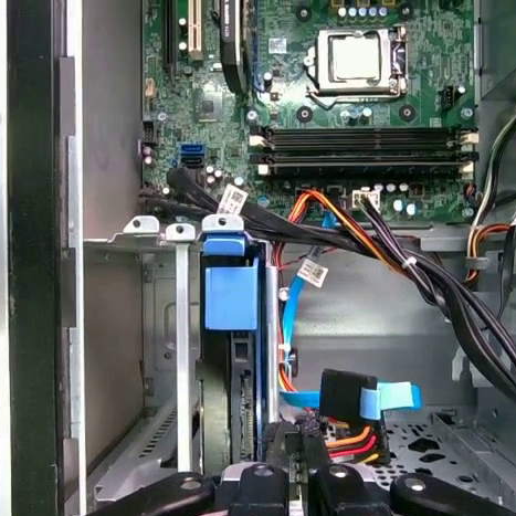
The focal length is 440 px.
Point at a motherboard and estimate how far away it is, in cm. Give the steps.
Position in the image: (280, 98)
Endpoints: (144, 112), (474, 112)
Span in pixels = 474 - 144 = 330 px
Physical span ~ 24.2 cm
Distance from the camera = focal length * physical span / span in pixels = 440 * 24.2 / 330 = 32.3 cm
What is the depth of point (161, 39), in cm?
32.0
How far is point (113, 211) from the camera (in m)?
0.256
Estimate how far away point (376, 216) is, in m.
0.276
